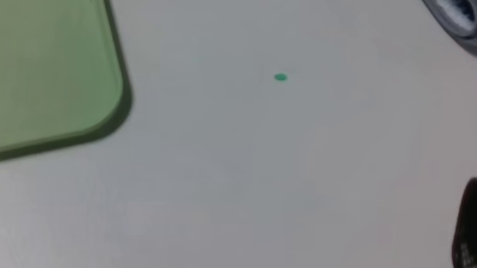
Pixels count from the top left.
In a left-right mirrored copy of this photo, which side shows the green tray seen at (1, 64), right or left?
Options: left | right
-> right
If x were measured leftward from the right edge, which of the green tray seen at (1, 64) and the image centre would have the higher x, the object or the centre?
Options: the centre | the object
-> the object
